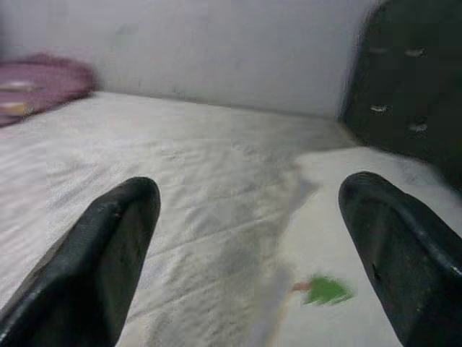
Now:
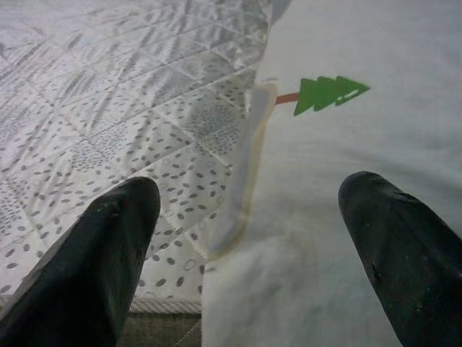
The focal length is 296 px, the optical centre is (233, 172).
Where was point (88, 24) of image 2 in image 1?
[143, 155]
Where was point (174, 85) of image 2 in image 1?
[207, 225]
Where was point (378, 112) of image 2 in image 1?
[363, 311]
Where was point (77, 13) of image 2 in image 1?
[135, 143]
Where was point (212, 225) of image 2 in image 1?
out of view
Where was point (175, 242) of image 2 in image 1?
out of view
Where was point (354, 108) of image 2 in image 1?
[348, 304]
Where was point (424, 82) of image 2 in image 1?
hidden
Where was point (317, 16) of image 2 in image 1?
[326, 219]
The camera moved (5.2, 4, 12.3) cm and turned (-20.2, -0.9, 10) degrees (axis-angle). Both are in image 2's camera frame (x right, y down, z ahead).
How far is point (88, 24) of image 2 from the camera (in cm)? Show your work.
Match in image 1: (143, 155)
Lens distortion: small
Corrected for the turn = (143, 155) rotated by (20.2, 0.9, -10) degrees = (130, 62)
Shift in x = 130 - 88 = 42 px
Pixels from centre = 130 - 233 = -103 px
Depth = (focal length · move right - pixels from centre · move ahead) / shift = (296 · 5.2 - (-103) · 12.3) / 42 = (1539.2 - (-1266.9)) / 42 = 2806.1 / 42 = 66.8 cm
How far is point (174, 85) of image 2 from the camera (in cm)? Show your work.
Match in image 1: (207, 225)
Lens distortion: small
Corrected for the turn = (207, 225) rotated by (20.2, 0.9, -10) degrees = (212, 123)
Shift in x = 212 - 174 = 38 px
Pixels from centre = 212 - 233 = -21 px
Depth = (focal length · move right - pixels from centre · move ahead) / shift = (296 · 5.2 - (-21) · 12.3) / 38 = (1539.2 - (-258.3)) / 38 = 1797.5 / 38 = 47.3 cm
